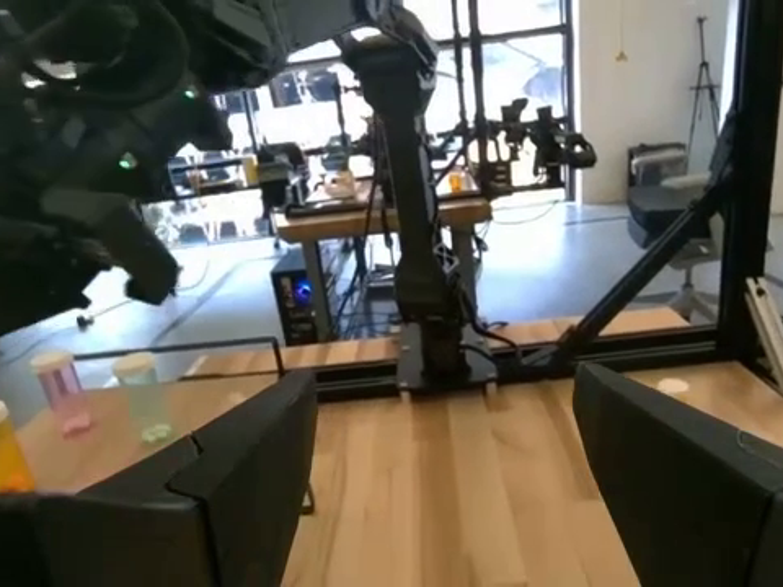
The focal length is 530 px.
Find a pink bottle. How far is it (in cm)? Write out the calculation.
Location: (54, 364)
Edge pixels: (48, 352), (83, 431)
Apparent size = √((83 - 48)² + (431 - 352)²) = 86 px
Real size ≈ 6.4 cm
Depth = focal length · real size / apparent size = 530 · 6.4 / 86 = 39.4 cm
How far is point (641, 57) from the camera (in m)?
4.076
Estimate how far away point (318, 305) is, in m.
2.095
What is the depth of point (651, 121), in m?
4.238
